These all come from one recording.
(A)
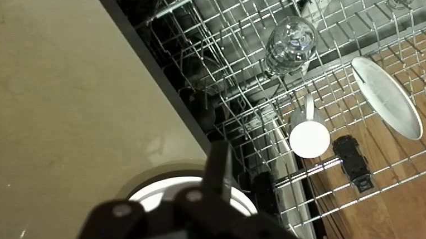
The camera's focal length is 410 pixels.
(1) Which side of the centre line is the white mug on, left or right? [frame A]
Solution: right
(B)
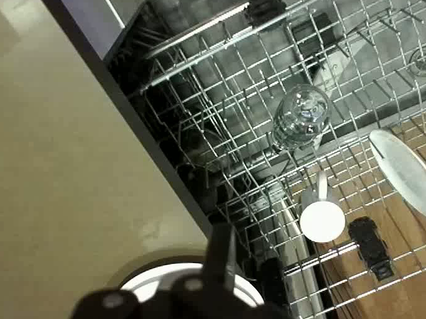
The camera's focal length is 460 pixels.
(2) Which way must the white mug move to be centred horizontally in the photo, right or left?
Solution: left
